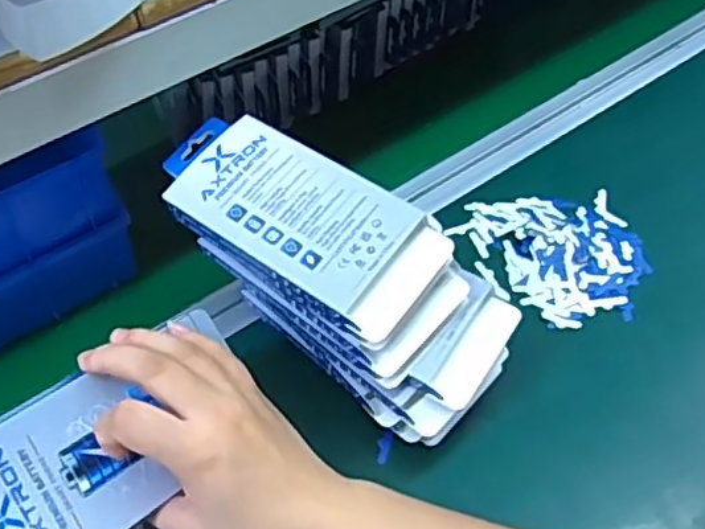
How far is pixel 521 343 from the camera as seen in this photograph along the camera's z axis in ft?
1.730

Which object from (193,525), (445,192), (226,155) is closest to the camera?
(193,525)

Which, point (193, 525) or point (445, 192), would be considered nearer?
point (193, 525)

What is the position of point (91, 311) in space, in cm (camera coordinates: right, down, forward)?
(-20.7, 3.6, 60.8)

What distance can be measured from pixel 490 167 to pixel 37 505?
17.16 inches

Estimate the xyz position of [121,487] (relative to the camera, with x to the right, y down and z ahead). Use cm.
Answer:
(-11.8, 11.2, 39.5)

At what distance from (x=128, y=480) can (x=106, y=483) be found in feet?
0.038

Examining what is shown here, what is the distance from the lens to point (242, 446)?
15.04 inches

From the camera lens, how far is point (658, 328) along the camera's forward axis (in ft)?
1.780

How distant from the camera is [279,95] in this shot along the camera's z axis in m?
0.654

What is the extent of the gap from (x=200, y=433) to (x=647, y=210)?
0.392 meters

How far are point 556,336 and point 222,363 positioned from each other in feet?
0.764

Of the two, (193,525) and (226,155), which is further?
(226,155)

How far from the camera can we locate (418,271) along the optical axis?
43.9 cm

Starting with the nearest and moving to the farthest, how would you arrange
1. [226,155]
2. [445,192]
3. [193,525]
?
[193,525]
[226,155]
[445,192]

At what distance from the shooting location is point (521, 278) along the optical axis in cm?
56.2

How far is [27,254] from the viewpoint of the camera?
509mm

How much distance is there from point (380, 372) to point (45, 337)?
300mm

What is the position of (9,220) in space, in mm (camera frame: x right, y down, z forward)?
(-224, -29, 496)

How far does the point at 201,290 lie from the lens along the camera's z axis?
2.049 feet

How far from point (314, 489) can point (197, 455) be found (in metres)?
0.061

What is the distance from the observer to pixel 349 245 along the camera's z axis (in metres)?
0.431
